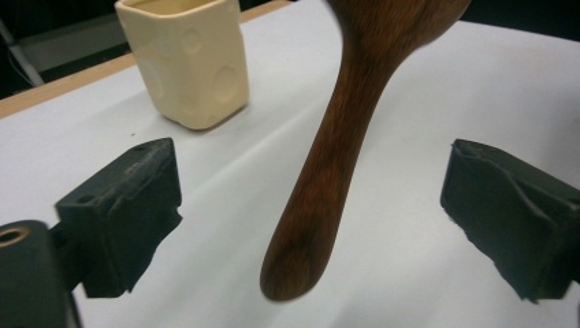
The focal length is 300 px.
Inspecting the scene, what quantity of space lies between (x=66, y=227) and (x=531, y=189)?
0.102 metres

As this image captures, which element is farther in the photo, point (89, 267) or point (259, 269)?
point (259, 269)

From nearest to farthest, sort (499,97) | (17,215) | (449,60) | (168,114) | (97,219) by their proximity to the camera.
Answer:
(97,219), (17,215), (168,114), (499,97), (449,60)

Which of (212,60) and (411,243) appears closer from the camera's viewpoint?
(411,243)

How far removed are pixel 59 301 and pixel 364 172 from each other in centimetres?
22.7

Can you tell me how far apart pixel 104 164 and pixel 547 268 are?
0.303 metres

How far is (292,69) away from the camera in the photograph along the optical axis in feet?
1.286

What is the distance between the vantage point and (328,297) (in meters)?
0.177

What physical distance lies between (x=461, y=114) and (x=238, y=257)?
267mm

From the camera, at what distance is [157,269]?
19.2 cm

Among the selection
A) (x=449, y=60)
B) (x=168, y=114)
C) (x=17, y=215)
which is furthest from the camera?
(x=449, y=60)

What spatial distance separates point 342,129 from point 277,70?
32.7cm

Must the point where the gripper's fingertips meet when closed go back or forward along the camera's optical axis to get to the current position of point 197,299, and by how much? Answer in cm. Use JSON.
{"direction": "forward", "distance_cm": 7.0}

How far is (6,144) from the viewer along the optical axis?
0.960 feet

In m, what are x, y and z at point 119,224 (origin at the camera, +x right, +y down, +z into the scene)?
(-0.040, 0.014, 0.069)

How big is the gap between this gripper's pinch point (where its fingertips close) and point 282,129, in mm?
193

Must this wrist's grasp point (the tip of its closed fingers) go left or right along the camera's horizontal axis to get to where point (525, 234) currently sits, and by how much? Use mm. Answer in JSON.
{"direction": "right", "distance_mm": 47}

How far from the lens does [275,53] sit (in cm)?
42.8

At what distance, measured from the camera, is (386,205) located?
0.226 m

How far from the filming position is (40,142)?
0.293 metres

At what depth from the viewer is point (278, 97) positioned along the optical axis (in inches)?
13.41

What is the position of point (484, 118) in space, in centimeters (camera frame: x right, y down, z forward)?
(20.0, -4.7, 30.3)

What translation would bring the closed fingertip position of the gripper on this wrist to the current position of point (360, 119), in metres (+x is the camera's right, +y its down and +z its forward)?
(0.016, -0.008, -0.021)

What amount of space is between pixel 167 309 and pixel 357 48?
17.5 centimetres

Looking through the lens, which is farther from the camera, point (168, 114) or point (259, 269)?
point (168, 114)

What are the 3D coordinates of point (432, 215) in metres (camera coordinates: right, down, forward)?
(0.105, 0.038, 0.218)

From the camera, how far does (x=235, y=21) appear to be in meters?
0.258
